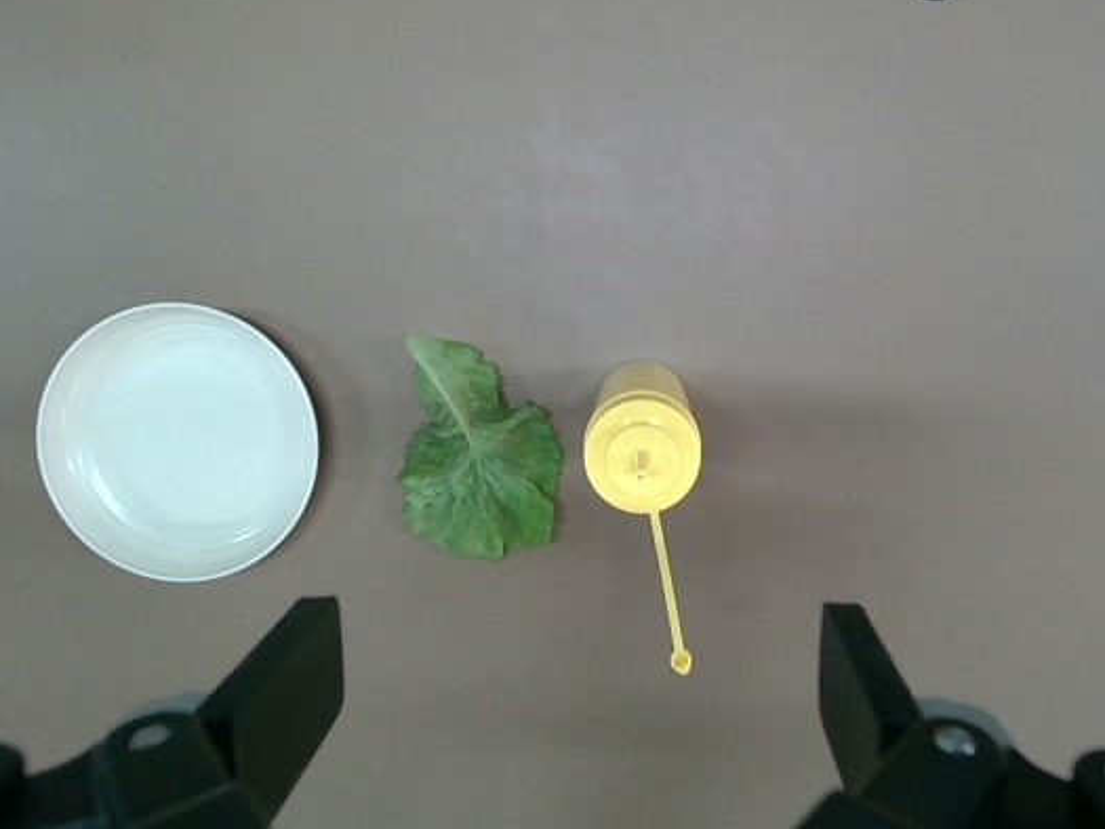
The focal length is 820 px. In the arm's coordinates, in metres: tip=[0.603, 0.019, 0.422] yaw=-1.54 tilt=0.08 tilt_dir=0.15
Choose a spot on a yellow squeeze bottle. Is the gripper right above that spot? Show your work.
Yellow squeeze bottle: pixel (643, 449)
Where the gripper would land: (622, 425)
Offset right in the image ≈ 0.011 m
Offset up in the image ≈ -0.011 m
Image right, in the arm's axes = (cos(yaw), sin(yaw)) = (cos(-1.54), sin(-1.54)) = (0.031, -1.000)
Image up, in the arm's axes = (-sin(yaw), cos(yaw)) = (1.000, 0.031)
Move = offset right * image right + offset up * image up = 0.011 * (0.031, -1.000) + (-0.011) * (1.000, 0.031) = (-0.011, -0.011) m
Target = tip + move = (0.603, 0.019) + (-0.011, -0.011) = (0.592, 0.008) m
Distance to move = sqrt((-0.011)^2 + (-0.011)^2) = 0.016 m
Lined up (within 0.02 m)? 0.016 < 0.02, so yes
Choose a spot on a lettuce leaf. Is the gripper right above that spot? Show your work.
Lettuce leaf: pixel (480, 461)
Where the gripper would land: (622, 425)
Offset right in the image ≈ -0.104 m
Offset up in the image ≈ -0.049 m
Image right, in the arm's axes = (cos(yaw), sin(yaw)) = (cos(-1.54), sin(-1.54)) = (0.031, -1.000)
Image up, in the arm's axes = (-sin(yaw), cos(yaw)) = (1.000, 0.031)
Move = offset right * image right + offset up * image up = -0.104 * (0.031, -1.000) + (-0.049) * (1.000, 0.031) = (-0.052, 0.102) m
Target = tip + move = (0.603, 0.019) + (-0.052, 0.102) = (0.551, 0.121) m
Distance to move = sqrt((-0.052)^2 + 0.102^2) = 0.114 m
Lined up (within 0.02 m)? 0.114 >= 0.02, so no
